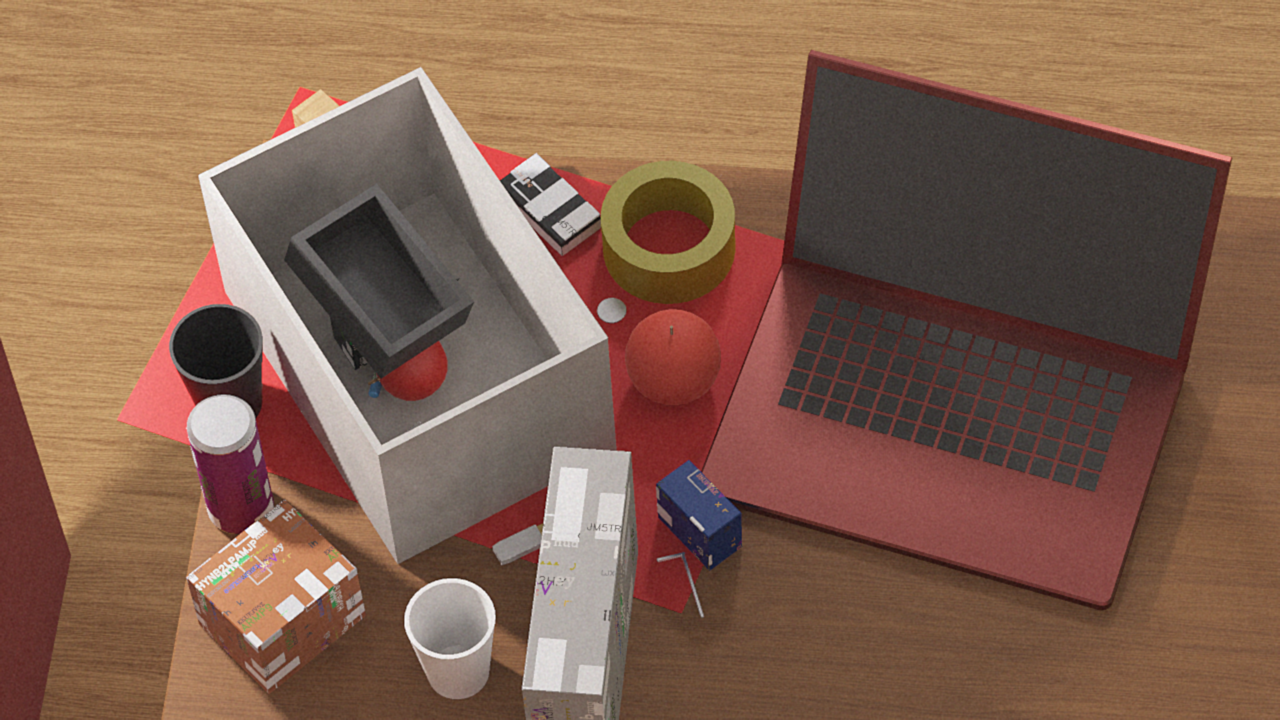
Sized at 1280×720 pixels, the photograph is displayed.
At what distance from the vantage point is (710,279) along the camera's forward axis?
10.619ft

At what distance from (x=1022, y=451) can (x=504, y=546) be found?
419 mm

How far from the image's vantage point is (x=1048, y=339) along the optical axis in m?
3.201

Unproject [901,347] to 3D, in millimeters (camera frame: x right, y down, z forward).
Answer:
(212, -10, 3201)

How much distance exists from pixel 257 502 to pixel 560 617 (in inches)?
12.62

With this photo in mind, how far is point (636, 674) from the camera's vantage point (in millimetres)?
3069

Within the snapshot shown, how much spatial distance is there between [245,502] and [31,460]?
79.4 cm

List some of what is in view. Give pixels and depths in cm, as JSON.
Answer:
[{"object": "laptop", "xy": [971, 330], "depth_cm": 320.8}, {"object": "tray", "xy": [378, 280], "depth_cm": 317.2}]

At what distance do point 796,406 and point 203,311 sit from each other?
48.0 centimetres

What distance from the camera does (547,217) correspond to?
10.731 feet

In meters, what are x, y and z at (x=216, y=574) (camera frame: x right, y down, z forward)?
(-0.325, 0.165, 3.039)

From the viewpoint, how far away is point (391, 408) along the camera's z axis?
3199 mm

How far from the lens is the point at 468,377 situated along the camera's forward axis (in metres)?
3.212

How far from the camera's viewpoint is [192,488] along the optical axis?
408.4 cm

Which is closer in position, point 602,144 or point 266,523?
point 266,523

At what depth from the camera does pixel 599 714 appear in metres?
2.911

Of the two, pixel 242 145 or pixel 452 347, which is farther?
pixel 242 145
